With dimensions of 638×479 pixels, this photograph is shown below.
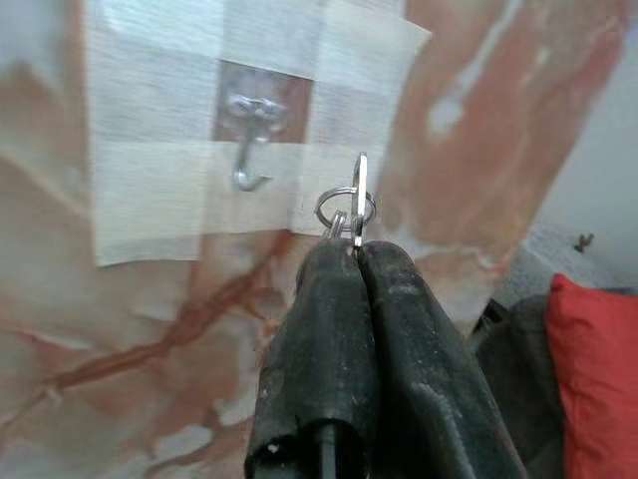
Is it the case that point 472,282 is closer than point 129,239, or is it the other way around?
point 129,239

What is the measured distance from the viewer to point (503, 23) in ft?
0.556

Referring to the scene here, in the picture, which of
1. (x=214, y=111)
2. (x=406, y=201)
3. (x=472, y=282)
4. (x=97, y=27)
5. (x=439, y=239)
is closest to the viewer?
(x=97, y=27)

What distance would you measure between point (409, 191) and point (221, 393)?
144mm

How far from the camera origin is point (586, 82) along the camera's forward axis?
0.689 feet

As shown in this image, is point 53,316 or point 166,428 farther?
point 166,428

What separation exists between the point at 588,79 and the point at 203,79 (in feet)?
0.655

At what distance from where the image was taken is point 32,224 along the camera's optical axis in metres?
0.129

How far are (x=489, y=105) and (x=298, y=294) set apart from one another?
160 millimetres

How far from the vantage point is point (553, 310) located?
0.719 meters

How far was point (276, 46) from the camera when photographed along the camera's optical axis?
0.435ft

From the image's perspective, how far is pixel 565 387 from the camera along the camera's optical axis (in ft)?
2.287

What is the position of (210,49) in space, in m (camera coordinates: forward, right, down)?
(0.125, -0.033, -0.058)

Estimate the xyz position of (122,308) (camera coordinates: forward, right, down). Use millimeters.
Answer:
(161, -79, 30)

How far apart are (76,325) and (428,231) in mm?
169

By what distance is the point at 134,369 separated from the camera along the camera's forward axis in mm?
180

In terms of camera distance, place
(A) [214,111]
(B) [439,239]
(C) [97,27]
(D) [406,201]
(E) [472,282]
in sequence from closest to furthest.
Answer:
(C) [97,27] < (A) [214,111] < (D) [406,201] < (B) [439,239] < (E) [472,282]

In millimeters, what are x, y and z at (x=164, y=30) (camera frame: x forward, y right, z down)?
(117, -45, -60)

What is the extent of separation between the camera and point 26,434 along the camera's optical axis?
0.174 m

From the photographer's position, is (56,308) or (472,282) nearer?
(56,308)

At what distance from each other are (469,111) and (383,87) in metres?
0.052

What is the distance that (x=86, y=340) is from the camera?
16.2 cm

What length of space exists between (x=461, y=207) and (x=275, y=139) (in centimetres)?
11.8
